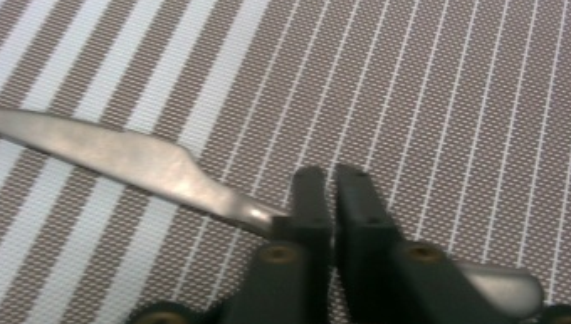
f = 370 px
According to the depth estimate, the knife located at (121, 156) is 14 cm from the camera.
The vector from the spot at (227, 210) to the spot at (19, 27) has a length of 13 cm.
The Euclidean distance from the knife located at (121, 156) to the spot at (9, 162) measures 5 cm.
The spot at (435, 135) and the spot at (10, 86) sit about 18 cm from each other.
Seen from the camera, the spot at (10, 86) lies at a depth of 16 cm.
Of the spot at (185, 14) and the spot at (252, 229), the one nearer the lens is the spot at (252, 229).
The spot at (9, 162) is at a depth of 14 cm.
